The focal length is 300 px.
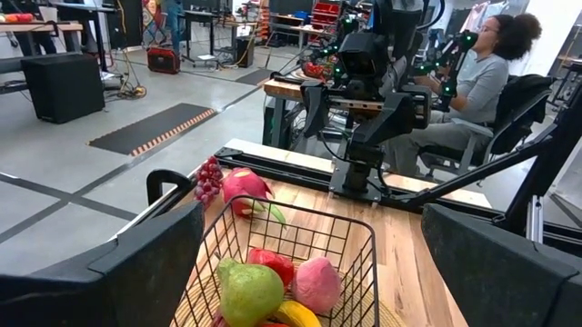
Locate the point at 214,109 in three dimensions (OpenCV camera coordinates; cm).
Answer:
(-92.3, -66.1, 345.3)

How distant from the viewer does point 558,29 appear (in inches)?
139.61

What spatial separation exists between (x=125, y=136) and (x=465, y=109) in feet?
8.831

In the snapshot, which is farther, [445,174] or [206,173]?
[445,174]

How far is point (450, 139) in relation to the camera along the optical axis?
1.850m

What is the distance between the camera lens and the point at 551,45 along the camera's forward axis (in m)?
3.635

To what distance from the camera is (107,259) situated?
2.50 inches

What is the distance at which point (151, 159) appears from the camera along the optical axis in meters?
2.333

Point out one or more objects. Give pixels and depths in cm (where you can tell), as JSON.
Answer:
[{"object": "person", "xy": [481, 82], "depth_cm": 171.3}, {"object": "pink dragon fruit", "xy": [245, 189]}, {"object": "pink peach", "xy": [316, 283], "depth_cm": 41.1}]

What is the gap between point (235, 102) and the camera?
12.326 ft

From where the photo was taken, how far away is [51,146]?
2335mm

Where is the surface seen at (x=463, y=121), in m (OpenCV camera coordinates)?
(1.068, -0.278, 1.828)

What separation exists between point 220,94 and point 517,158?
3739 millimetres

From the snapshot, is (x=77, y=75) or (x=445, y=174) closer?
(x=445, y=174)

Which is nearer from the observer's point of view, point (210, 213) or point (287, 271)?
point (287, 271)

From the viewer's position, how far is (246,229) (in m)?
0.571

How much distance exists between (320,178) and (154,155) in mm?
2030

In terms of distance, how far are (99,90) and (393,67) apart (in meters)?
3.384
